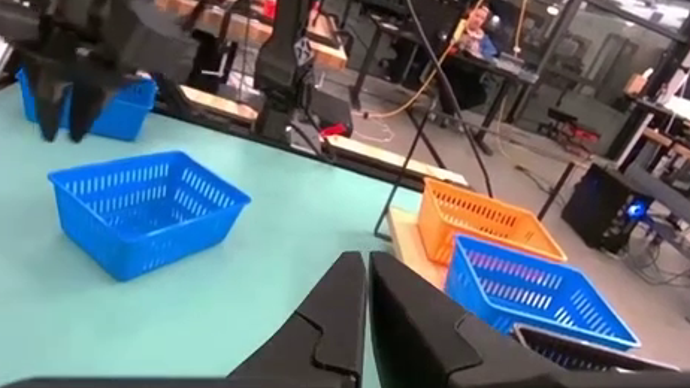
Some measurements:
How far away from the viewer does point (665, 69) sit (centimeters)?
371.2cm

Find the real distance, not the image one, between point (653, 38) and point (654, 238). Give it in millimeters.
1650mm

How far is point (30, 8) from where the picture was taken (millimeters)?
324mm

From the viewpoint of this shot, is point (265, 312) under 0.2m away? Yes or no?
No

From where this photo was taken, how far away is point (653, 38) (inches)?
154.1in

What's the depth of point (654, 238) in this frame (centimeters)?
336.9cm

